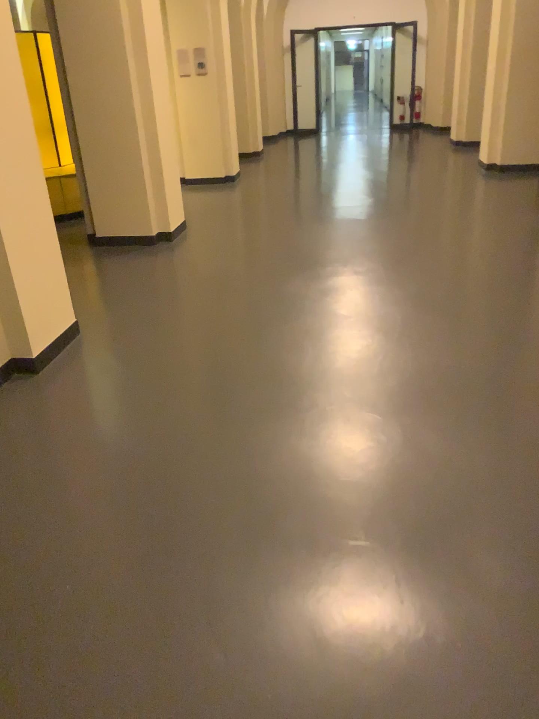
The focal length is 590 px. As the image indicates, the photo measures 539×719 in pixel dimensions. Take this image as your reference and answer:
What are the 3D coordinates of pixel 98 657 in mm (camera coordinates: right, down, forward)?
(-447, 803, 1560)

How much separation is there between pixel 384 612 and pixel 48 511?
1218mm

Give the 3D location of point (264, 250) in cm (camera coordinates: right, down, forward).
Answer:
(-4, -85, 498)

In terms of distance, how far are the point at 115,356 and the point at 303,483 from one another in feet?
5.14

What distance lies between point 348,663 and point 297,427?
44.8 inches

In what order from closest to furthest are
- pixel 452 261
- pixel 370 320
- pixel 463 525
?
pixel 463 525 < pixel 370 320 < pixel 452 261

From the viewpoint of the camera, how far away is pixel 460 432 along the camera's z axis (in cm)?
242

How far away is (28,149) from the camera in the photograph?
2986 mm

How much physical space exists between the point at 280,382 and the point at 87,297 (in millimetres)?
1922

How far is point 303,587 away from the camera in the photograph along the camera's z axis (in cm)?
173

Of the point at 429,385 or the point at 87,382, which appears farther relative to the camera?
the point at 87,382

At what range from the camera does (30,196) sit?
9.85ft

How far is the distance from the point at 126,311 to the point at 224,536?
2.33m

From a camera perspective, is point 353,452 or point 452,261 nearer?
point 353,452

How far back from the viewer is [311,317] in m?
3.64

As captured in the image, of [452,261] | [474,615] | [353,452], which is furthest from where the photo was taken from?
[452,261]

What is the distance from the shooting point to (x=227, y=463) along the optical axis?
232 centimetres

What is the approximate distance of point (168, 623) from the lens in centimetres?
164

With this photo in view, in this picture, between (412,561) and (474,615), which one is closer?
(474,615)

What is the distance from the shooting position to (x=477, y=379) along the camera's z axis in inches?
111

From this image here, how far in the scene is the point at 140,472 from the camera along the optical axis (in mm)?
2303

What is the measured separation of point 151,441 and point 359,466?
876mm

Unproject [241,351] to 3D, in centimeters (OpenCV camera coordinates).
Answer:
(-15, 0, 327)
